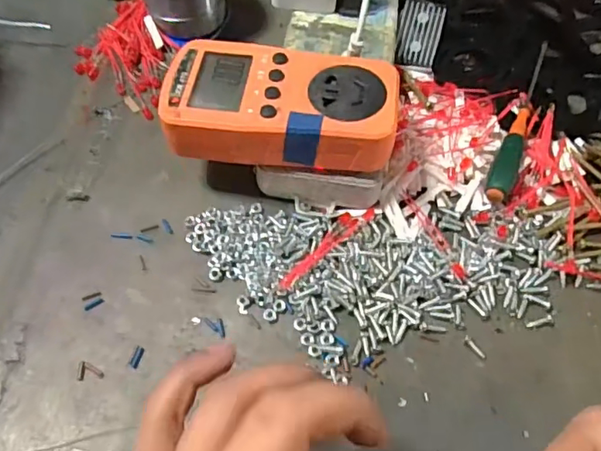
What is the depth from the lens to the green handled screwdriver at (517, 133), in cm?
35.2
